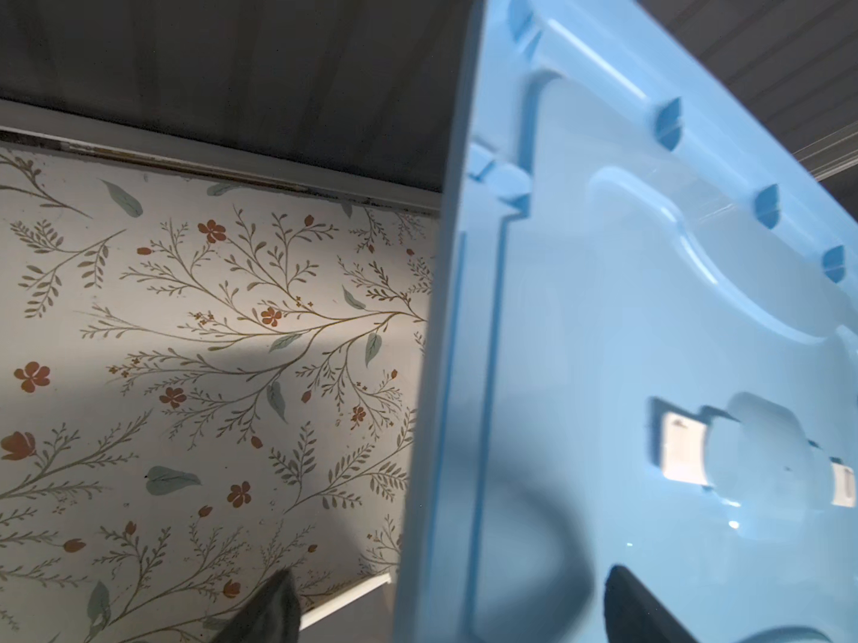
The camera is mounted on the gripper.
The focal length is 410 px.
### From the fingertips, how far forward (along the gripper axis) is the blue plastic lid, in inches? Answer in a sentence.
Depth-wise, along the approach, the blue plastic lid lies in front of the fingers by 1.7 inches.

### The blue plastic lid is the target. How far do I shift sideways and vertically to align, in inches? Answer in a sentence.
In its own frame, the gripper should go toward the blue plastic lid by 2.8 inches right and 0.6 inches up.

